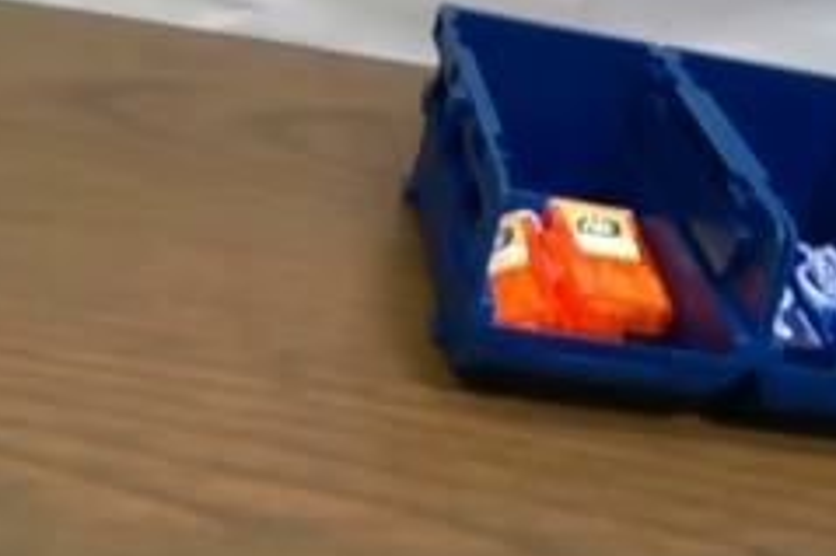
Grasp planning: width of the orange packs? (in cm) Reply in plain English.
Answer:
Something like 3.8 cm.
Out of the tray and the orange packs, which is closer in? Reply in plain English.
Answer:
The nearer one is the orange packs.
